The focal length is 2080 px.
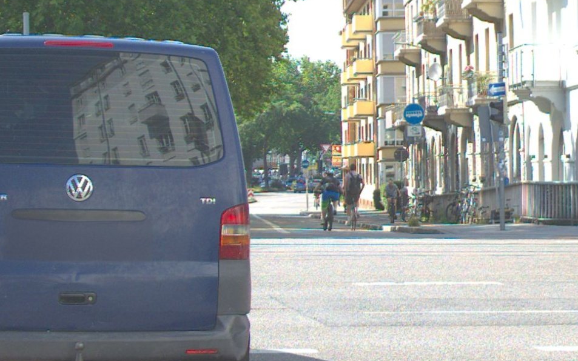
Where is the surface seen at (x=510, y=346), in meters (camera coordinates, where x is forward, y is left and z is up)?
(14.85, -1.58, -1.18)

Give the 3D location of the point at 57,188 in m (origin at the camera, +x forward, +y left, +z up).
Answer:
(9.87, 1.09, -0.04)

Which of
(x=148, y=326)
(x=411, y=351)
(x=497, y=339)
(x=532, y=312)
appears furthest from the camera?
(x=532, y=312)

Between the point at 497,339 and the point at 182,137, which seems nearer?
the point at 182,137

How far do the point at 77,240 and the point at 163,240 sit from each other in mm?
423

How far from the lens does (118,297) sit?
9881 millimetres

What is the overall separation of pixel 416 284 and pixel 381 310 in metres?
2.86

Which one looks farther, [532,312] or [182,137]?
[532,312]

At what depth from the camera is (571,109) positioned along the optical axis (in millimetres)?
59172

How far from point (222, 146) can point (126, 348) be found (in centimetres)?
107

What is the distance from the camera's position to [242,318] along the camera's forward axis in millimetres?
10099

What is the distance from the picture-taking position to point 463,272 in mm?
21878

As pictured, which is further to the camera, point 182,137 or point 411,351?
point 411,351

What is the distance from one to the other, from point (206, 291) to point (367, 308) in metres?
7.87

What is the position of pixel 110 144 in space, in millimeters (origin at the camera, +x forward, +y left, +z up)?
(9987, 855, 173)

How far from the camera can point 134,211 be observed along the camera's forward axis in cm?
994

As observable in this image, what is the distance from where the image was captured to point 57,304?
9.88 meters

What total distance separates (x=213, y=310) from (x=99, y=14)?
34.3m

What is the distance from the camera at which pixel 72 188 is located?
989 centimetres

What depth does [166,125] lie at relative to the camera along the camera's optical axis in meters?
10.1

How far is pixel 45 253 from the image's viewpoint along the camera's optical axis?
9.98m

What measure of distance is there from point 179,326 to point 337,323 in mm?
6393

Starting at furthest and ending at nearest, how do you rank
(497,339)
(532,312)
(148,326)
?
1. (532,312)
2. (497,339)
3. (148,326)
